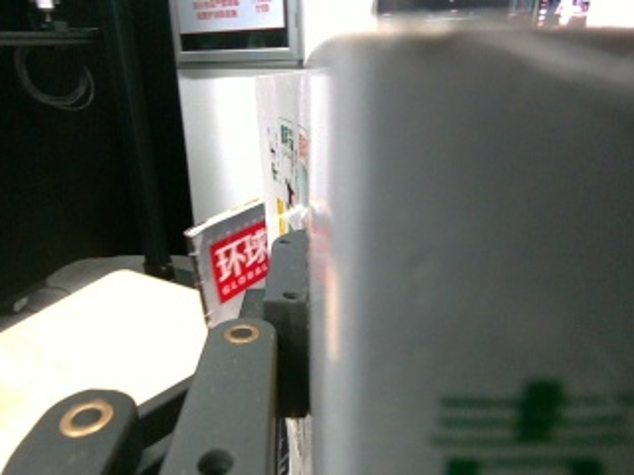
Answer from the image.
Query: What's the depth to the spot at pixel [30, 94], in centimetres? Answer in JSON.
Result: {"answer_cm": 144}
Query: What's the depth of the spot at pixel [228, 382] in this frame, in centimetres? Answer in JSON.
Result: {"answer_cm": 7}
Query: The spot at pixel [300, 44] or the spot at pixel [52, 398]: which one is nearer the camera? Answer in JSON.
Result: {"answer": "spot at pixel [52, 398]"}
